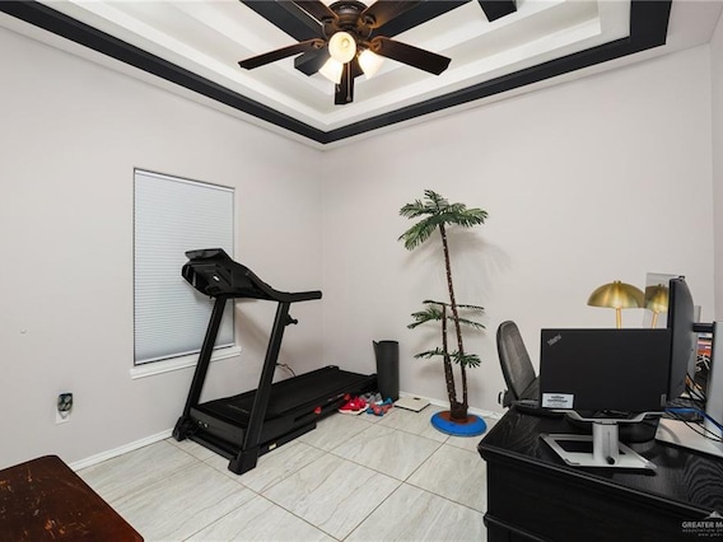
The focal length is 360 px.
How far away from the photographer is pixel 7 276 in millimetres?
2153

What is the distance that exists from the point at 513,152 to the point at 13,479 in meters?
3.70

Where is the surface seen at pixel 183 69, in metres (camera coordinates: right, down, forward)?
(-1.43, -1.62, 2.82)

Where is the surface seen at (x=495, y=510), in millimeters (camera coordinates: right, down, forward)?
(469, 843, 1283)

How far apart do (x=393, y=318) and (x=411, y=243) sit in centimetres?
106

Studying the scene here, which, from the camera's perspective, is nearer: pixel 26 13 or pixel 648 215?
pixel 26 13

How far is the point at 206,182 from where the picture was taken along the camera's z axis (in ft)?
10.8

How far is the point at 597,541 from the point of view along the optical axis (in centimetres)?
112

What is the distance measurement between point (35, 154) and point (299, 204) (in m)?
2.45

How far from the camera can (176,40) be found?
107 inches

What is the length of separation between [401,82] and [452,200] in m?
1.24

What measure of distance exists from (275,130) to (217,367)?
101 inches

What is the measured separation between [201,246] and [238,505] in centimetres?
213

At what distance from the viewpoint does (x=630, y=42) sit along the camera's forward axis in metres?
2.54

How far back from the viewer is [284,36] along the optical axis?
288 centimetres

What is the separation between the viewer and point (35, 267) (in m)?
2.26

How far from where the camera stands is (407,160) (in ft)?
12.8

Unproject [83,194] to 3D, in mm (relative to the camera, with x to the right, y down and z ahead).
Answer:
(-1982, -548, 2477)

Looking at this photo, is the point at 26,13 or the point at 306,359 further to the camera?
the point at 306,359

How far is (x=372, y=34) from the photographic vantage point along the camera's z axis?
90.8 inches

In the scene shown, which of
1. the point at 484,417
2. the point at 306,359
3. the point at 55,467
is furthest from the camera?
the point at 306,359

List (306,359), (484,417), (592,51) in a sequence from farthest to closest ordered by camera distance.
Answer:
(306,359) → (484,417) → (592,51)

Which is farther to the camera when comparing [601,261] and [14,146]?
[601,261]
